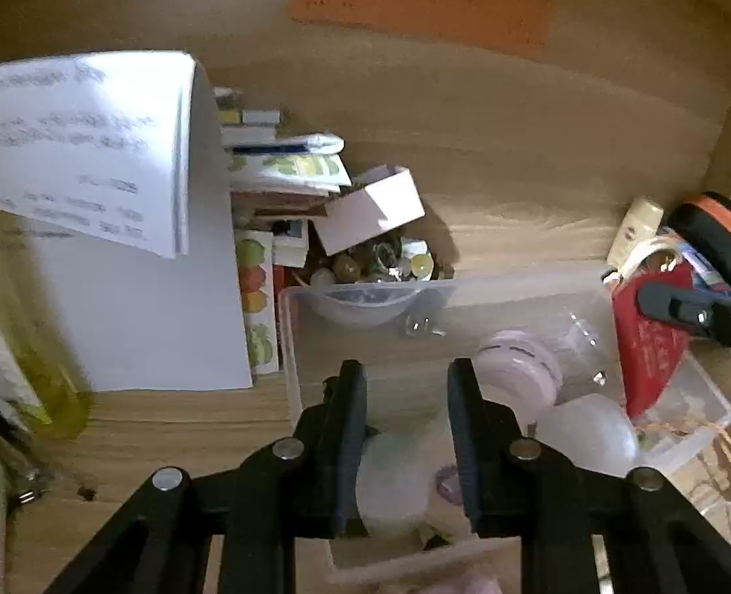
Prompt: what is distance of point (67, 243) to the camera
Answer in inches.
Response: I'd say 6.9 inches.

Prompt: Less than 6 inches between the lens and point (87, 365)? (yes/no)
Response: No.

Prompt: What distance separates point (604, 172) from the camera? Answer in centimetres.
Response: It's 36.4 centimetres away.

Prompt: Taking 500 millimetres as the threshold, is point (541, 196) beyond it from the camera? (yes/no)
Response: No.

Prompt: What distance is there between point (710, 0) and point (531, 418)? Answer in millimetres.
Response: Close to 477 millimetres.

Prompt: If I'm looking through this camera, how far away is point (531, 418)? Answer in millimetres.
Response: Somewhere near 216 millimetres.

